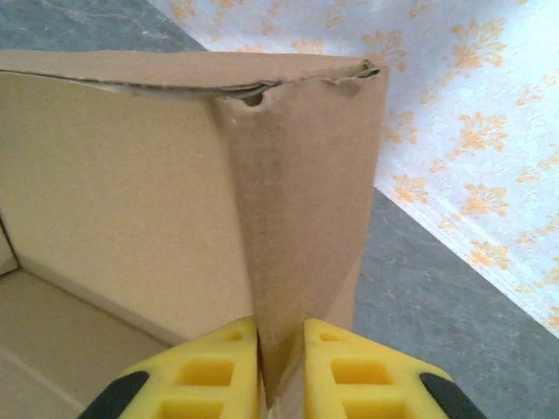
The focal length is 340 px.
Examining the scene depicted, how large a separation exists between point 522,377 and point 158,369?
0.54 metres

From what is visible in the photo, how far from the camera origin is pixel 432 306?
442 millimetres

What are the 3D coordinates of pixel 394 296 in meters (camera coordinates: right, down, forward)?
(0.140, 0.113, 0.428)

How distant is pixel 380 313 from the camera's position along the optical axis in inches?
16.08

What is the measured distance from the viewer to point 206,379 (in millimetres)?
72

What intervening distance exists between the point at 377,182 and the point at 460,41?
0.21 meters

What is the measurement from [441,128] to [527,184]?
0.12 metres

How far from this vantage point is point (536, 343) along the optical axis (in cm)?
47.7

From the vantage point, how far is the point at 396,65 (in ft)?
1.26

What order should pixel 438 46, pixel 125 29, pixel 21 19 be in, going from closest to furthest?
pixel 438 46 < pixel 21 19 < pixel 125 29

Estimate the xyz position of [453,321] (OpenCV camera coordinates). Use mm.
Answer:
(223, 150, 443)

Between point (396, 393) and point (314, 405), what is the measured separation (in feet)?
0.05

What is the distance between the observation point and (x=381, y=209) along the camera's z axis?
490 millimetres

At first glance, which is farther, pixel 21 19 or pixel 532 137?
pixel 21 19

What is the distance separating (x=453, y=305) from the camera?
45.5 centimetres

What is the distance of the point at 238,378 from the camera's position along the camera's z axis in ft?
0.20

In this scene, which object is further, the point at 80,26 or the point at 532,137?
the point at 80,26

